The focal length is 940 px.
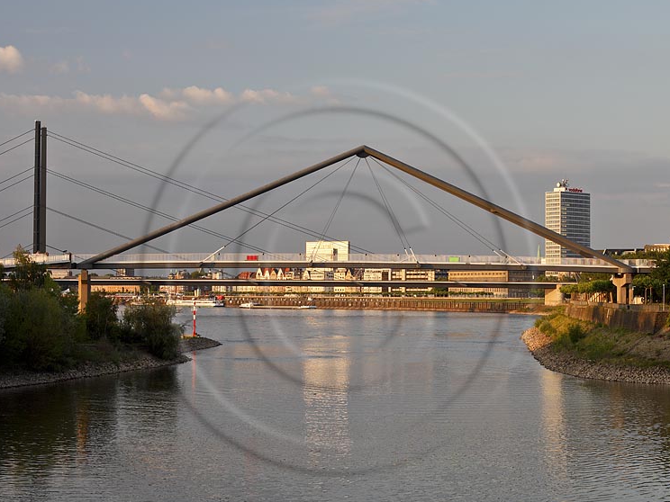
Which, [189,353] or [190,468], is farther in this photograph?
[189,353]

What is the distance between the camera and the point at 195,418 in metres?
36.0

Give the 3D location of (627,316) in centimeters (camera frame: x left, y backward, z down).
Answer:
(-1937, -6243, 433)

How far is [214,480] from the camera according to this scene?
80.8 feet

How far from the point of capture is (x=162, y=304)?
61.1 metres

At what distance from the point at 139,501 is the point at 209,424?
39.5 ft

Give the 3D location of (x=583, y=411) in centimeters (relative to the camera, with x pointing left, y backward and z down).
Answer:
(-1017, -3853, 659)

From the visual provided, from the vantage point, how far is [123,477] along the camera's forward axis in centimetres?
2510

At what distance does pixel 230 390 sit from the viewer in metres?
44.0

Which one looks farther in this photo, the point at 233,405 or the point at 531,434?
the point at 233,405

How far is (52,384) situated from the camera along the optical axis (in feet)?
154

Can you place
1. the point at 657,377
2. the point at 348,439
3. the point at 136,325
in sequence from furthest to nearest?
the point at 136,325 → the point at 657,377 → the point at 348,439

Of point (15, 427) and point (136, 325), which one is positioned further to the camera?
point (136, 325)

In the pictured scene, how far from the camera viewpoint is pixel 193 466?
87.0 ft

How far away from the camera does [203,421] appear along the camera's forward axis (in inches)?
1377

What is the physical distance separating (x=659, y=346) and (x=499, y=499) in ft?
114

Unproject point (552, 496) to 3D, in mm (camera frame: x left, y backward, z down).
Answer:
(-5418, -23355, 6113)

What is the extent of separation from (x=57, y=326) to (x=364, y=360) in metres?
20.3

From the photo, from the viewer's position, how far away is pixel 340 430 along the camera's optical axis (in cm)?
3289

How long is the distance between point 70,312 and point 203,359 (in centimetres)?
1106

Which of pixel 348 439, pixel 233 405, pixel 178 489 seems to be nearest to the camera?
pixel 178 489

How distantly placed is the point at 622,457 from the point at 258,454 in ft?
36.4

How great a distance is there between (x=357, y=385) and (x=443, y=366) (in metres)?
12.3
